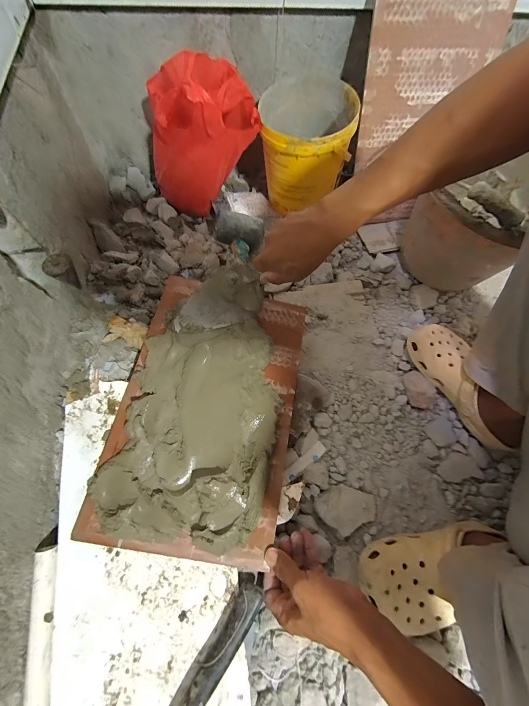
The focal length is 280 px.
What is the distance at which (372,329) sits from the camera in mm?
580

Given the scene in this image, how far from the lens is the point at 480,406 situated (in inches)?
18.17

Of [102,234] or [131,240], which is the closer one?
[102,234]

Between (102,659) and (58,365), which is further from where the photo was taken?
(58,365)

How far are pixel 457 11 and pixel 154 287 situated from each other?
73.3 centimetres

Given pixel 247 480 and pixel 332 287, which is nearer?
pixel 247 480

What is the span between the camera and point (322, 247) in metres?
0.34

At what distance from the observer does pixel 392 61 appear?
0.51 m

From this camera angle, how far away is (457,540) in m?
0.39

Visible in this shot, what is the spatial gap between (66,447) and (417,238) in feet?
2.31

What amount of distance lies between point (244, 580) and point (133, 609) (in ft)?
0.44

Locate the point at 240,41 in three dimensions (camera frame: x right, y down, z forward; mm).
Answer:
(-48, -608, 539)

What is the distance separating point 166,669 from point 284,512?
20.9 centimetres

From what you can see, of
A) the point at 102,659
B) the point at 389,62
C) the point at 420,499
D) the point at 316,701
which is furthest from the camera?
the point at 389,62

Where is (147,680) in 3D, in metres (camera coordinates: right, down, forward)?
(-0.132, 0.368, 0.311)

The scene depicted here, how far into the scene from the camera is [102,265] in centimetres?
53.5

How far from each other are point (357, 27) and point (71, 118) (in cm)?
59.7

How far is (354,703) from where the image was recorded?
355mm

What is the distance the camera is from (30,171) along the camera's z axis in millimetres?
409

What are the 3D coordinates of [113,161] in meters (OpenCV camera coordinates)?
(-0.382, -0.485, 0.700)

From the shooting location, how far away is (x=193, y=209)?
27.24 inches

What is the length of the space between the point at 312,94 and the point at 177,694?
100.1cm

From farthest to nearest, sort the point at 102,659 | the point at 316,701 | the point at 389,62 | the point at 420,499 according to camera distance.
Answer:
the point at 389,62 > the point at 420,499 > the point at 316,701 > the point at 102,659
